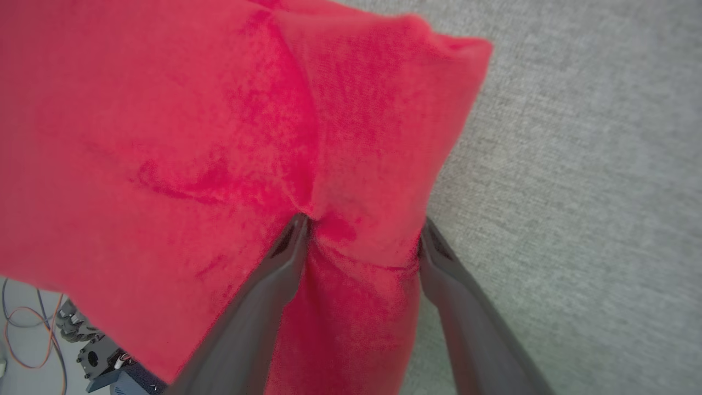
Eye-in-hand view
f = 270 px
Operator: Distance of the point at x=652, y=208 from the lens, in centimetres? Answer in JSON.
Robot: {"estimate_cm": 7.6}
